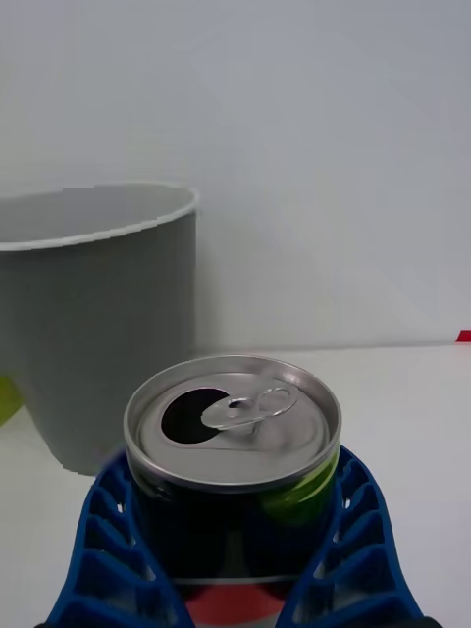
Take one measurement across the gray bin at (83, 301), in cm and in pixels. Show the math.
True size ≈ 28.0 cm
Edge pixels: (98, 187), (98, 468)
Apparent size = 468 - 187 = 281 px
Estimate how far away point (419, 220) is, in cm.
43.0
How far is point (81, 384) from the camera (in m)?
0.294
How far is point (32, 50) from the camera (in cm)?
36.2
